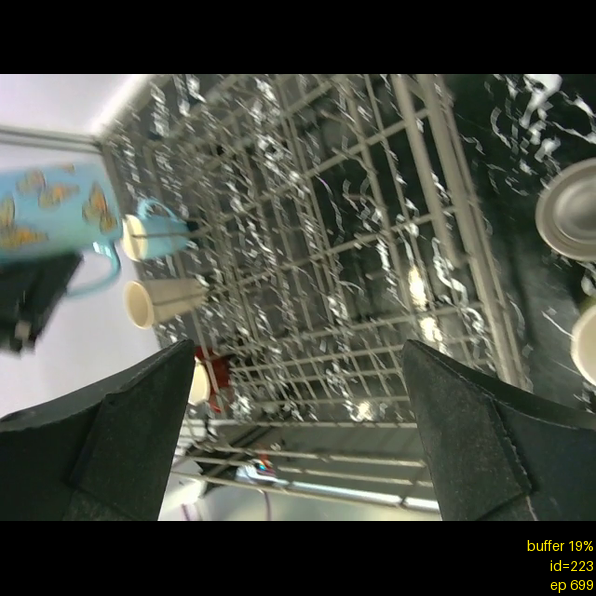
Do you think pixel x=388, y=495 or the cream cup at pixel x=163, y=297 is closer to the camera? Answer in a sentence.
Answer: Pretty sure it's pixel x=388, y=495.
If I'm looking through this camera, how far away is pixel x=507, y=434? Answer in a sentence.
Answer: I'd estimate 74 millimeters.
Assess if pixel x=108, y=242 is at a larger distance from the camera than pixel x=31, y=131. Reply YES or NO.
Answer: NO.
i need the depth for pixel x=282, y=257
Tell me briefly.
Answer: Looks like 598 millimeters.
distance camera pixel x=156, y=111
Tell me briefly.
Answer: About 721 millimeters from the camera.
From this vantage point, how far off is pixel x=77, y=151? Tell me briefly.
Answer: 892 millimeters.
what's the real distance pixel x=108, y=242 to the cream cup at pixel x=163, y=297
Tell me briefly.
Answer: Around 315 millimeters.
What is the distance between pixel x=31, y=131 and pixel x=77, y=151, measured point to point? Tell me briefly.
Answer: Best guess: 99 millimeters.
